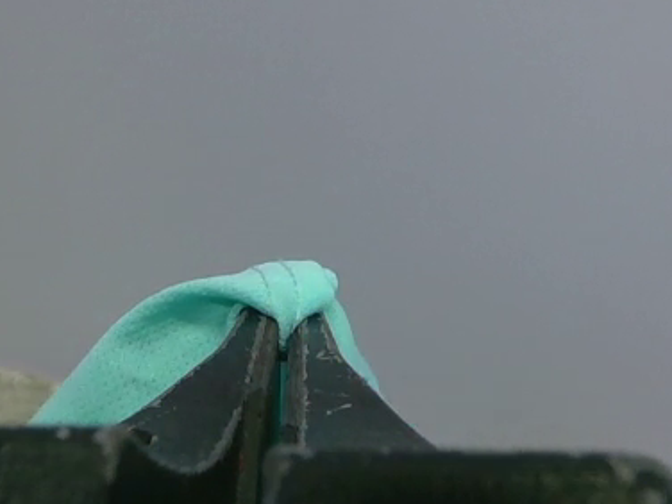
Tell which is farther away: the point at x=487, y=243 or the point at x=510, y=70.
the point at x=487, y=243
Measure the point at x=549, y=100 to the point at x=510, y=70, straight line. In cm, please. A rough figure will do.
around 4 centimetres
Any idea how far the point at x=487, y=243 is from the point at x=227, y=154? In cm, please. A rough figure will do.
around 20 centimetres
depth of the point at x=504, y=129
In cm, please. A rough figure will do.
around 43 centimetres
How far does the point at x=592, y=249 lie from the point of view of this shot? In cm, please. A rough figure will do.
around 52 centimetres
